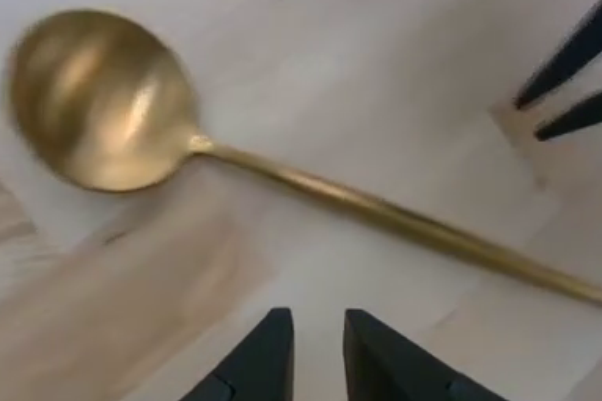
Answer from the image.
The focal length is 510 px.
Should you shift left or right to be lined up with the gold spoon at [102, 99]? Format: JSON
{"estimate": "left"}
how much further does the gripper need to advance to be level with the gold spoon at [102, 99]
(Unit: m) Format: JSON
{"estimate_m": 0.064}
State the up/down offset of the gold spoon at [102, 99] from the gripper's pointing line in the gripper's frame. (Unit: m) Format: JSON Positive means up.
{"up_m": 0.043}
